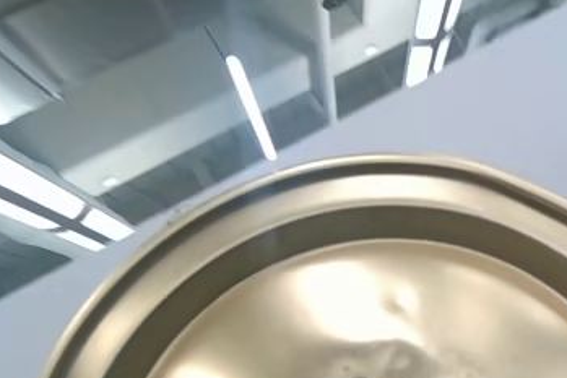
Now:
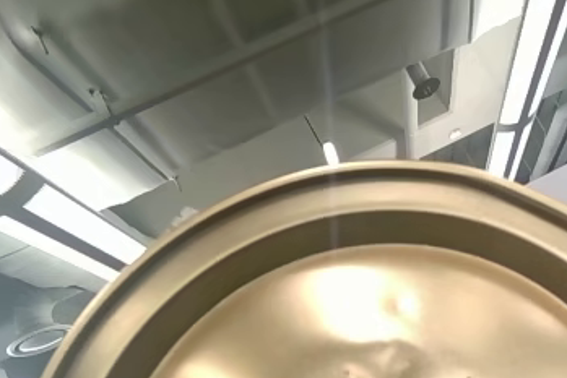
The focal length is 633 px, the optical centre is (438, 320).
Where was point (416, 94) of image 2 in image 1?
[326, 4]
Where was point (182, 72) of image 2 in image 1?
out of view
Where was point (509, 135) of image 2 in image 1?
[425, 50]
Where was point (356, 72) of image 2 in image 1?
out of view
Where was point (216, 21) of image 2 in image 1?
out of view
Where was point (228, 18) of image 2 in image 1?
out of view
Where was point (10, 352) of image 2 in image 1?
out of view
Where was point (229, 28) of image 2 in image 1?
out of view
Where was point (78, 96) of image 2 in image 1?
out of view
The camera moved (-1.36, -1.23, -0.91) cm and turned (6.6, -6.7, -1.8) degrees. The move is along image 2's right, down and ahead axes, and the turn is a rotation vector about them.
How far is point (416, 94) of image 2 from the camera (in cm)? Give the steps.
Match in image 1: (326, 4)
Lens distortion: small
Corrected for the turn = (326, 4) rotated by (-6.6, 6.7, 1.8) degrees = (413, 92)
Parallax in x = 413 - 416 = -3 px, too small to triangulate
Depth by eye ~ 234.9 cm
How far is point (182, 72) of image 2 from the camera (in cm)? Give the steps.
Match in image 1: out of view, so can't triangulate
Depth by eye ~ 166.0 cm
